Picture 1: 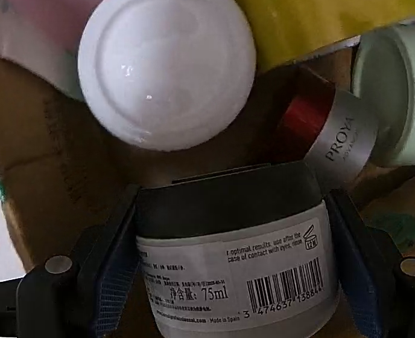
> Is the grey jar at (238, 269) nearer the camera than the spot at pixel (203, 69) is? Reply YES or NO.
YES
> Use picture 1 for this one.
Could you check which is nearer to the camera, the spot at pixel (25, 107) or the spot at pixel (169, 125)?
the spot at pixel (25, 107)
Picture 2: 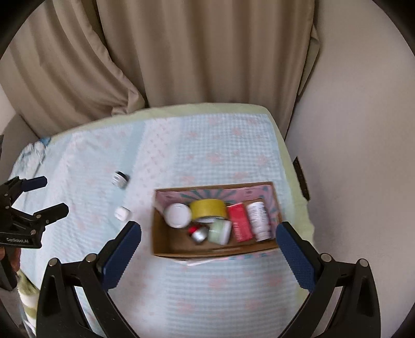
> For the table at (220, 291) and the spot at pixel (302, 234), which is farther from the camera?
the spot at pixel (302, 234)
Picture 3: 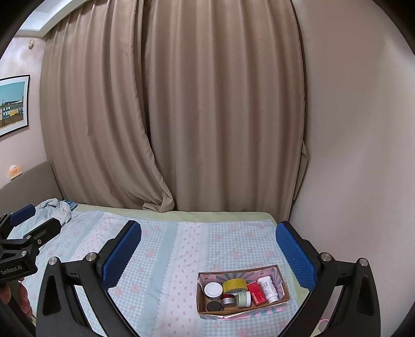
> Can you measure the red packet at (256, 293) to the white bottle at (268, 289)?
52 mm
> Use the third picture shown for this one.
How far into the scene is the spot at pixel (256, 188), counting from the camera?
1046 mm
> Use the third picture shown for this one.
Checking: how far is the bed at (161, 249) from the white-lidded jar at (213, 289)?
364 mm
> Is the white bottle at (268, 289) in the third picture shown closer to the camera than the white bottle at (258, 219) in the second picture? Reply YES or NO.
NO
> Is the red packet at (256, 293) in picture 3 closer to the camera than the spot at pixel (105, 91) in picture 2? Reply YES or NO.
YES
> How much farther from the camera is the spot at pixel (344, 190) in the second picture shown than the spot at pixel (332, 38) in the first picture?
283 mm
